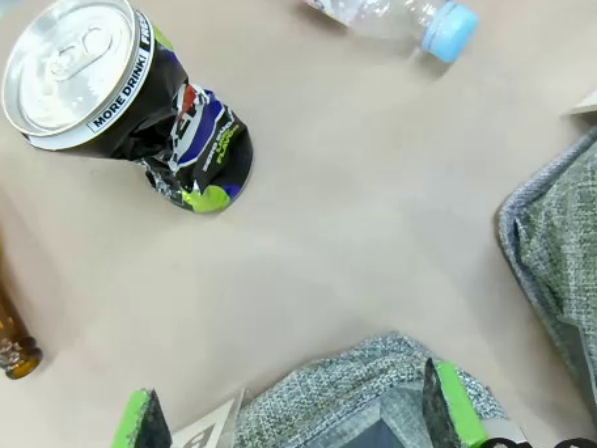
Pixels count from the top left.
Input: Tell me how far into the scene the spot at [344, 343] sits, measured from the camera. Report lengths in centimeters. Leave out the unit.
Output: 23.5
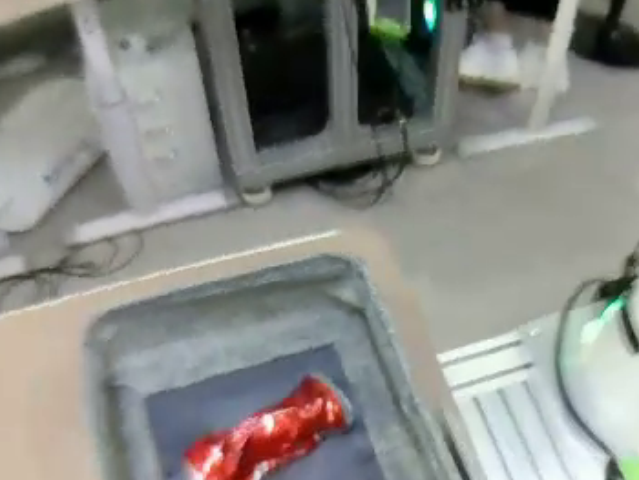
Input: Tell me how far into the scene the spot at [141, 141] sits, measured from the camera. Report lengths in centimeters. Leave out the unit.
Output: 170.5
